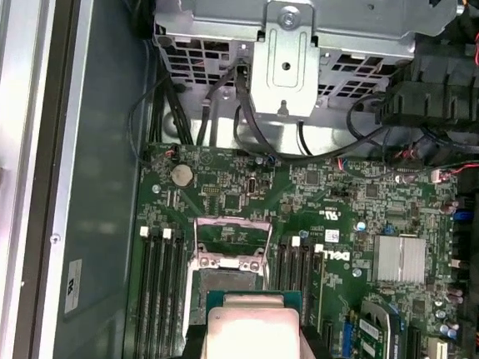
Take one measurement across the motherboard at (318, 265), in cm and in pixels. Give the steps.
Actual size: about 30.2 cm
Opposite edges: (131, 256), (451, 272)
Apparent size = sqrt((451 - 131)^2 + (272 - 256)^2) = 320 px
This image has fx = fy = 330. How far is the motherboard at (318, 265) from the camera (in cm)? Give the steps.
Depth = focal length * actual size / apparent size = 330 * 30.2 / 320 = 31.1 cm
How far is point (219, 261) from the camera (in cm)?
30.2
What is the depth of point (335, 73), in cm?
27.9
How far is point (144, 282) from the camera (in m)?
0.301
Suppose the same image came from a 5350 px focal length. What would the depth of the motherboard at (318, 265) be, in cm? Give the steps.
Depth = focal length * actual size / apparent size = 5350 * 30.2 / 320 = 504.9 cm
